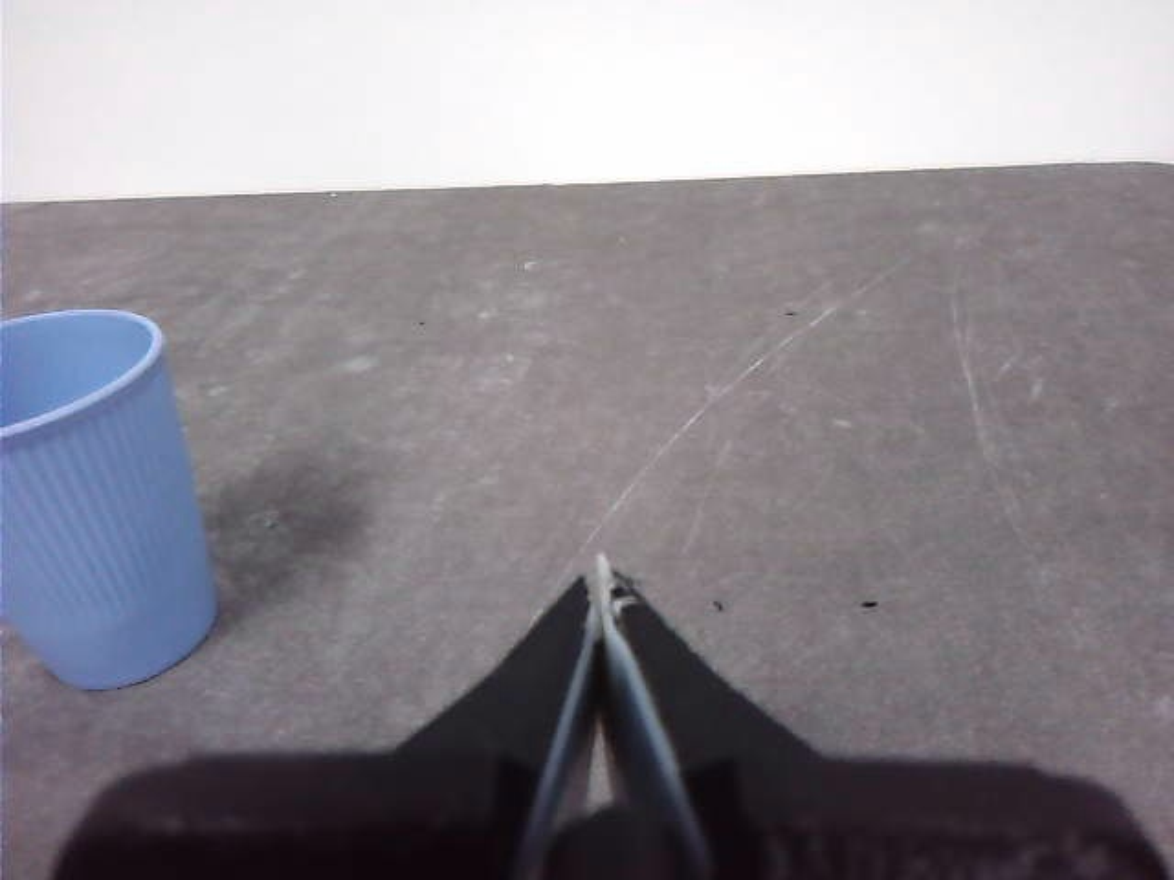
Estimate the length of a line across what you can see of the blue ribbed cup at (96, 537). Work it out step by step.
Physical size ≈ 12.1 cm
Opposite edges: (59, 311), (121, 684)
Size in the image = sqrt((121 - 59)^2 + (684 - 311)^2) = 378 px
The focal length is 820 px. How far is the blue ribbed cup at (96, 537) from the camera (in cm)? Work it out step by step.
Depth = focal length * physical size / size in the image = 820 * 12.1 / 378 = 26.2 cm
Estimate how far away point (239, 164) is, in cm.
71.7
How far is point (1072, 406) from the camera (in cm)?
38.4
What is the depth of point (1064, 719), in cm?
24.6
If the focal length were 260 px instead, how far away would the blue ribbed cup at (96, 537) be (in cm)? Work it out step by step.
Depth = focal length * physical size / size in the image = 260 * 12.1 / 378 = 8.3 cm
